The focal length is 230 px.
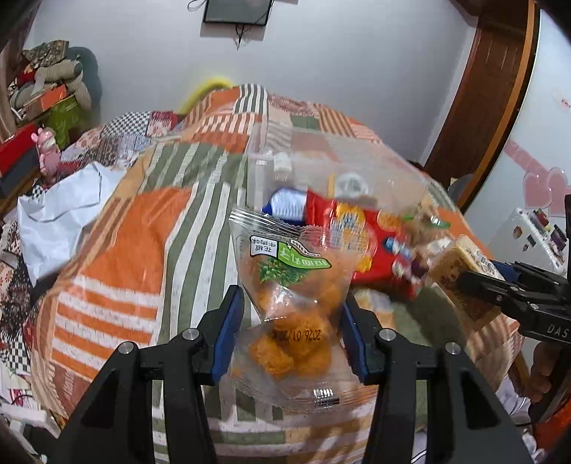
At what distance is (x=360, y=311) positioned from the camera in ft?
0.301

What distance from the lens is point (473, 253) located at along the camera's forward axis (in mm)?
139

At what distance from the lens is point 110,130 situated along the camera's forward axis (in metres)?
0.702

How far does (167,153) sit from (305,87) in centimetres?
143.3

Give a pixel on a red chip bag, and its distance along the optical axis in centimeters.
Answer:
(382, 255), 18.3 centimeters

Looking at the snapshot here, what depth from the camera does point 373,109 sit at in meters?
1.633

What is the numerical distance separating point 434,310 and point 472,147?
214.3cm

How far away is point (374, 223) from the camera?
0.202m

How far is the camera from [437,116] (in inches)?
68.37

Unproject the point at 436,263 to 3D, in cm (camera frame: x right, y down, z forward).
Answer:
(11.8, 2.5, 15.1)

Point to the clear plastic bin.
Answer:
[327,163]

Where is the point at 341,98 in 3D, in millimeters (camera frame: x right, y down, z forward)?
(425, -1033, 1520)

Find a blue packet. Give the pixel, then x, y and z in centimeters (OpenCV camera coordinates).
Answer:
(286, 204), at (0.1, -2.5, 20.8)

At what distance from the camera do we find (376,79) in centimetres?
142.6

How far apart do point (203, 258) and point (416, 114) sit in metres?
2.296

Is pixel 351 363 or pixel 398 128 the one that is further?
pixel 398 128

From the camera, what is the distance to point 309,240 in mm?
114

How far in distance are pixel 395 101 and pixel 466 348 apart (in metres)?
2.050

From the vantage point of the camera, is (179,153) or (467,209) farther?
(467,209)
